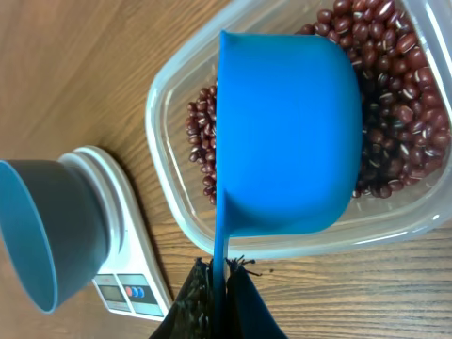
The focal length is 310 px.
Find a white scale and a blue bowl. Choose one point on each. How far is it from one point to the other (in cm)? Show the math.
White scale: at (130, 285), depth ≈ 36.2 cm
Blue bowl: at (48, 213), depth ≈ 26.8 cm
Offset across the image ≈ 10.9 cm
Depth offset = 36.2 − 26.8 = 9.4 cm
Straight-line distance = √(offset across the image² + depth offset²) = √(10.9² + 9.4²) = 14.4 cm
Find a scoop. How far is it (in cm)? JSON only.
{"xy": [289, 126], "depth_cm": 9.7}
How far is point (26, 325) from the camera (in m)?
0.829
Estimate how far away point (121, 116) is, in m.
0.337
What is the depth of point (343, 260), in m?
0.205
